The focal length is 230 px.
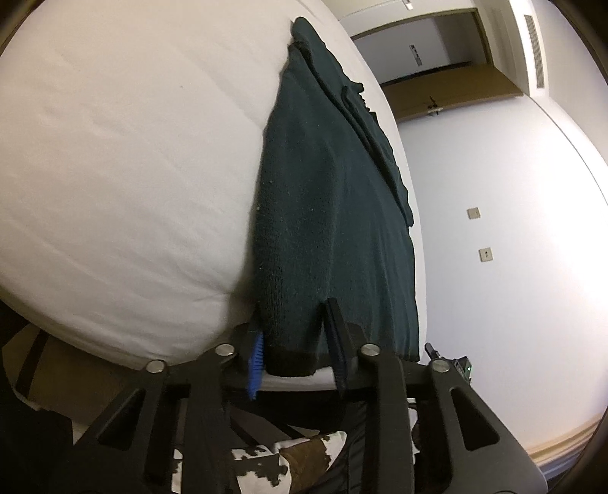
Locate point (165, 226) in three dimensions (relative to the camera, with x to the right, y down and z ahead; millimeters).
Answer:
(-61, -9, 96)

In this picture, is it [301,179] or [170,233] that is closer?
[170,233]

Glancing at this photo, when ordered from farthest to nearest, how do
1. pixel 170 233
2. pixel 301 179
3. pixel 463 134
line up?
pixel 463 134
pixel 301 179
pixel 170 233

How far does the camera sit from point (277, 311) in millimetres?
121

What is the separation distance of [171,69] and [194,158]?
0.066m

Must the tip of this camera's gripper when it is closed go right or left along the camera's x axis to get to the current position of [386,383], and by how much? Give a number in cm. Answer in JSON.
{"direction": "right", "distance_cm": 2.8}

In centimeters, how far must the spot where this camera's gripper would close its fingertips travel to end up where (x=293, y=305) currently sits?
0.3

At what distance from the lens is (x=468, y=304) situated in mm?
1327

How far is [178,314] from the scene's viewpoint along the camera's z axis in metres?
0.096

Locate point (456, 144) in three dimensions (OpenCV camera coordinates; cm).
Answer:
(168.4, -107.8, 193.3)

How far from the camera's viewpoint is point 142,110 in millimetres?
85

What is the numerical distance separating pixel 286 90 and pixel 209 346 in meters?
0.242

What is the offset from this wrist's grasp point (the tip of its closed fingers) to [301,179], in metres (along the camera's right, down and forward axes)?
(0.002, -0.088, 0.055)

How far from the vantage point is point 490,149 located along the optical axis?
164.3cm

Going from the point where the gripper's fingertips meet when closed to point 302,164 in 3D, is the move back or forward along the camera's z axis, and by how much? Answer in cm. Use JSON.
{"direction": "forward", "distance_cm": 6.2}

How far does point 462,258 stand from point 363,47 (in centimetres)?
335.1

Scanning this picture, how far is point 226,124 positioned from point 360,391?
0.536 ft

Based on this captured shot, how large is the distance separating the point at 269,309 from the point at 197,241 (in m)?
0.051

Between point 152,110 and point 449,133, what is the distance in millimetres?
2883

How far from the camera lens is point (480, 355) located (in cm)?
111.5

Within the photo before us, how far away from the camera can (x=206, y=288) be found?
0.112 m

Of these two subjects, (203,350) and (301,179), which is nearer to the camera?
(203,350)

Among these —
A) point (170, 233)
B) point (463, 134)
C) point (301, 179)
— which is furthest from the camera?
point (463, 134)

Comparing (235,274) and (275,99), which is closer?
(235,274)

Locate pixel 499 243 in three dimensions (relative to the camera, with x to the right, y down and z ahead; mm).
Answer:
(1541, -14, 1318)

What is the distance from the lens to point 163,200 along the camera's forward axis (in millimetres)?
96

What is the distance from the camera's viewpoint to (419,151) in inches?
86.99
